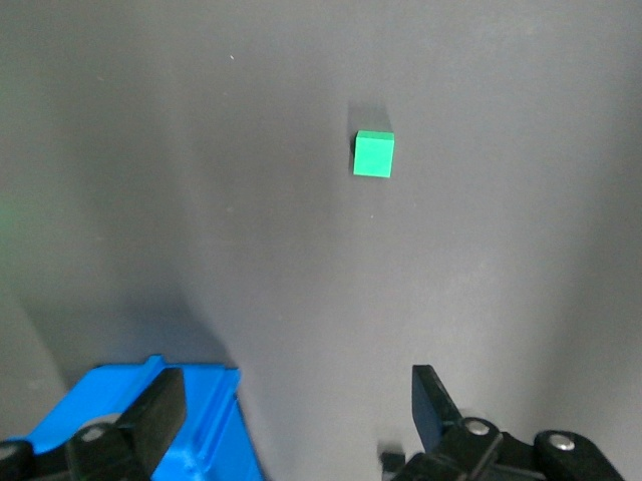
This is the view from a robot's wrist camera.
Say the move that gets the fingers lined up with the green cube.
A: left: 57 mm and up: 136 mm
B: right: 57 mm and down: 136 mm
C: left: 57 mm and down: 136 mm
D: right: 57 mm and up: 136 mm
D

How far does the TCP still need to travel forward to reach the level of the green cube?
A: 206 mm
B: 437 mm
A

